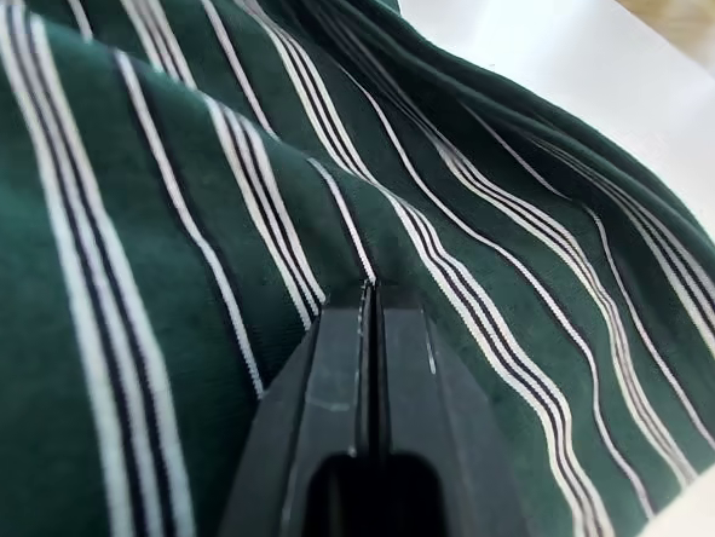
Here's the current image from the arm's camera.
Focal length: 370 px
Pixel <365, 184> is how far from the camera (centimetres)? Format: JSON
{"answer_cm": 11}
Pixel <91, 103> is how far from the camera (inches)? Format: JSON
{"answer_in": 3}
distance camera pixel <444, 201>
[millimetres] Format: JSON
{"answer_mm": 121}
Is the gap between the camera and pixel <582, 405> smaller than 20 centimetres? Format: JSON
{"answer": true}
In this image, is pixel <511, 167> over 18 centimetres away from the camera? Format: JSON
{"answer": false}
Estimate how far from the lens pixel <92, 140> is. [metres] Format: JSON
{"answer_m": 0.09}
